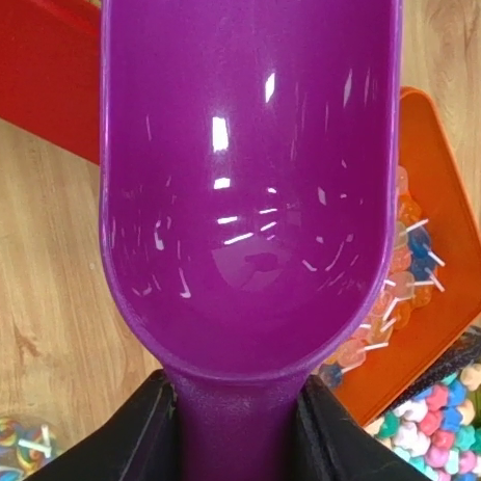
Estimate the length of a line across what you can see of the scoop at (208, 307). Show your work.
True span ≈ 4.2 cm
Endpoints: (117, 306), (367, 309)
Apparent span = √((367 - 117)² + (309 - 306)²) = 250 px
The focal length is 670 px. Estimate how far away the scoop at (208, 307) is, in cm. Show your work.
Depth = focal length · true span / apparent span = 670 · 4.2 / 250 = 11.3 cm
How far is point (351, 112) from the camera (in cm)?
11.2
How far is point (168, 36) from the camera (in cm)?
10.8
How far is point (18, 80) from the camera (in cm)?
21.5
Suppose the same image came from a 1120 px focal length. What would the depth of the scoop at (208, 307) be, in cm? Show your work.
Depth = focal length · true span / apparent span = 1120 · 4.2 / 250 = 18.8 cm
